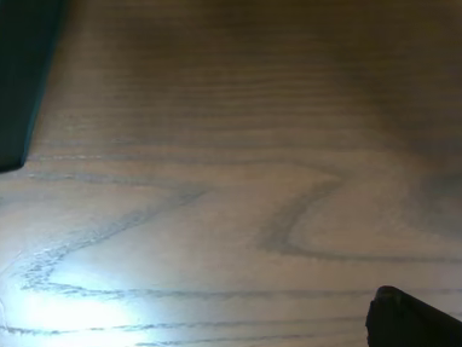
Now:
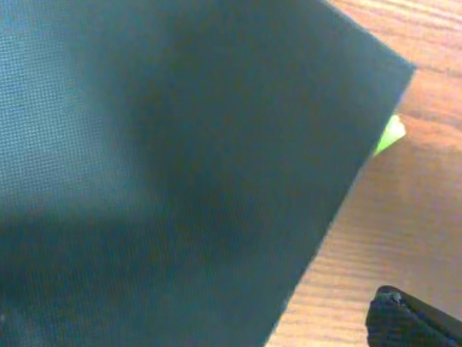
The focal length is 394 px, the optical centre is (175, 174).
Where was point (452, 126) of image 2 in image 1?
out of view
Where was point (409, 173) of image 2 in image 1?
out of view
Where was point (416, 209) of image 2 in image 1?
out of view
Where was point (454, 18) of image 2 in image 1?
out of view
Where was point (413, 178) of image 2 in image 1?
out of view
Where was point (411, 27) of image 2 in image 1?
out of view
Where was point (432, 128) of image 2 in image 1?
out of view
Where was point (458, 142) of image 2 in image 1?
out of view
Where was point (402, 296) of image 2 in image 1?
on the gripper
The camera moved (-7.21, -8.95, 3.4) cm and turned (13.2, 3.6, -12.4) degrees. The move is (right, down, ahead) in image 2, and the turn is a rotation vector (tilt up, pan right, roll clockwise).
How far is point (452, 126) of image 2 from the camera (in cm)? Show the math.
Match in image 1: out of view, so can't triangulate
Depth by eye ~ 22.7 cm
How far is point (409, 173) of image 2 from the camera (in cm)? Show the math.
Match in image 1: out of view, so can't triangulate
Depth by eye ~ 21.8 cm
